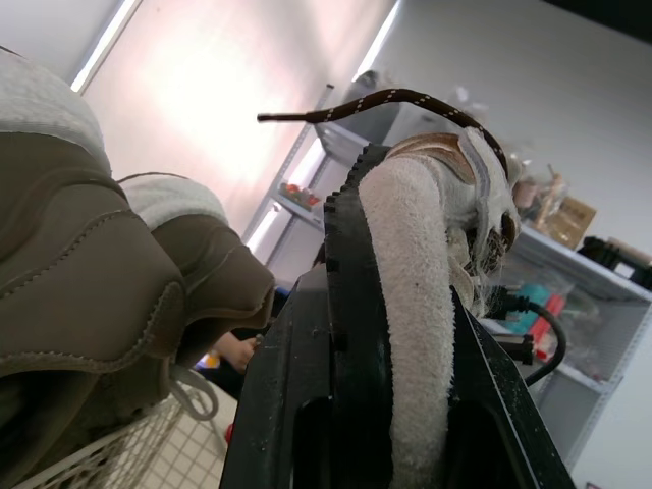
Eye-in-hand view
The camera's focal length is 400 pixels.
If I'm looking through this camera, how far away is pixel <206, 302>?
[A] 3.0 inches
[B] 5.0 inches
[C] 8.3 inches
[C] 8.3 inches
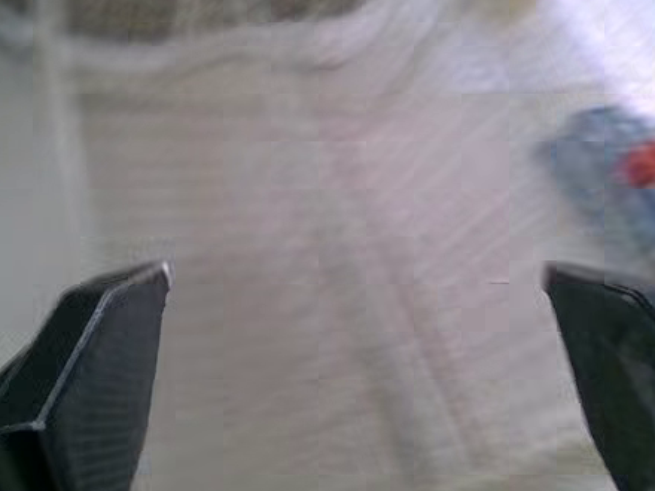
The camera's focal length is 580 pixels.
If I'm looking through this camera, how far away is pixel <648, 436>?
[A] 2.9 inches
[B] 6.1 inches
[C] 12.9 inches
[A] 2.9 inches
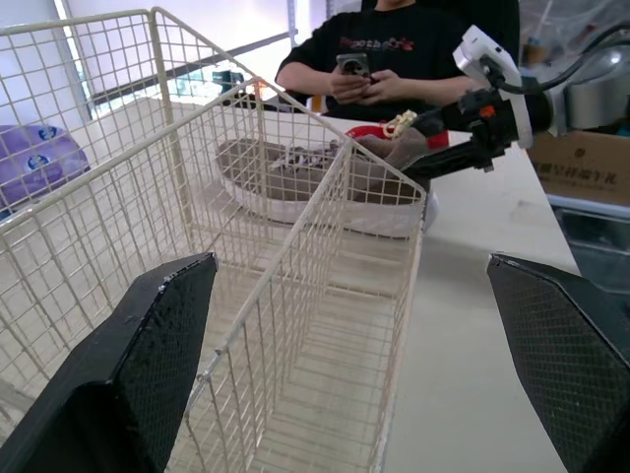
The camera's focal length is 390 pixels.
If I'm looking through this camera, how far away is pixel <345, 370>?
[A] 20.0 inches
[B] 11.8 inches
[B] 11.8 inches
